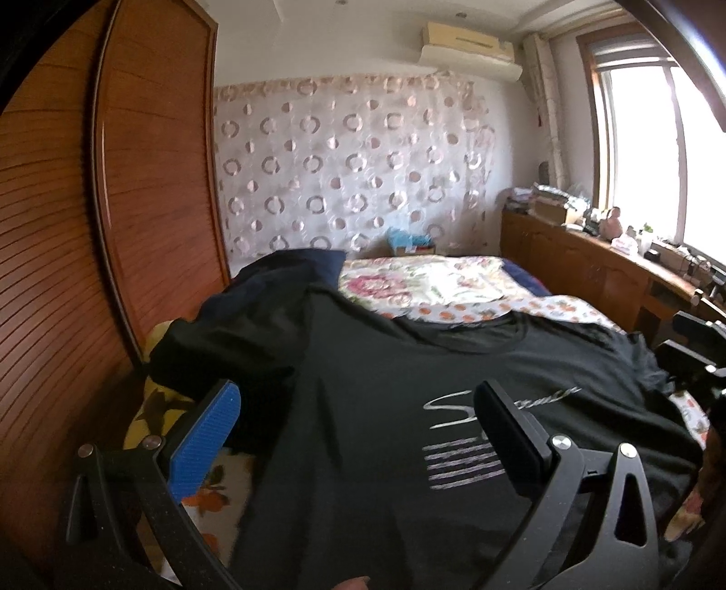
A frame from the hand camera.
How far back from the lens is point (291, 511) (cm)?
That's 15.6 centimeters.
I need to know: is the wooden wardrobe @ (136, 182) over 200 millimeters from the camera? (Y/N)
Y.
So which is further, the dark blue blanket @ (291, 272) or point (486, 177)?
Point (486, 177) lies farther out.
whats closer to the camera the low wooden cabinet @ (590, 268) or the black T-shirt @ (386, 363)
the black T-shirt
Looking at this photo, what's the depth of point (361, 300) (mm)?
The depth is 1047 millimeters.
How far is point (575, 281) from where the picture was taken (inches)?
It's 50.6 inches away.
